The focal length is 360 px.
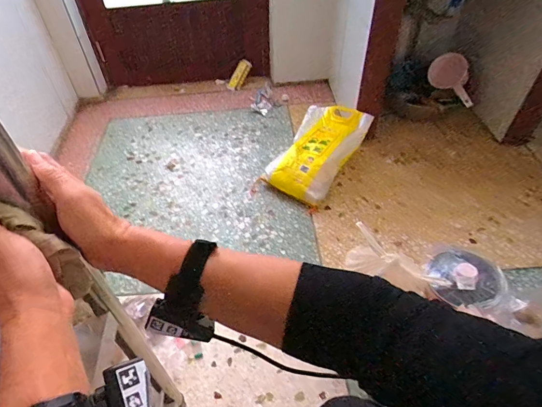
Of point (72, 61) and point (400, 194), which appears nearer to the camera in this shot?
point (400, 194)

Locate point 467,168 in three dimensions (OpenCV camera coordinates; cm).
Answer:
(69.0, -12.4, 133.4)

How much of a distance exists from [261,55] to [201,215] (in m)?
0.99

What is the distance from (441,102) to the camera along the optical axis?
1.44m

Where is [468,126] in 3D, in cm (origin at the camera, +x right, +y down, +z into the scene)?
(71.5, -28.1, 137.9)

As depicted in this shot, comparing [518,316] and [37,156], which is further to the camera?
[518,316]

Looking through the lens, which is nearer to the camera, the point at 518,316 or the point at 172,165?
the point at 518,316

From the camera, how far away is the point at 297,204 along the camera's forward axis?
127.5 cm

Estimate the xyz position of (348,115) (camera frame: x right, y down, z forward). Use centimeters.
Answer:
(29.6, -33.8, 142.0)

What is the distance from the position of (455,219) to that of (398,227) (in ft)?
0.60

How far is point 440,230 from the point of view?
1197mm

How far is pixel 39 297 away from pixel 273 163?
110.1cm

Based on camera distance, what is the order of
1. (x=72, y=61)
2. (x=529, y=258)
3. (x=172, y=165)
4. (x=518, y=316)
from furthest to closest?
1. (x=72, y=61)
2. (x=172, y=165)
3. (x=529, y=258)
4. (x=518, y=316)

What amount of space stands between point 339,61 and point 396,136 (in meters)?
0.44

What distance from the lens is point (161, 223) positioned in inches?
48.09

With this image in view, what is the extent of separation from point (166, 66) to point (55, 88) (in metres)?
0.54

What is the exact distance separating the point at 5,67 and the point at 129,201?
795 millimetres

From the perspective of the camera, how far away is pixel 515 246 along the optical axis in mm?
1161

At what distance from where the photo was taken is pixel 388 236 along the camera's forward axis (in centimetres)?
118.8

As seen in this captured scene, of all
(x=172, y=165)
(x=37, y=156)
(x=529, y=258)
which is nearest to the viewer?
(x=37, y=156)

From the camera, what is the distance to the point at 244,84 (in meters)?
1.85

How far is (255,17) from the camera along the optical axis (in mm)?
1718

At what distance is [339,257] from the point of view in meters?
1.13
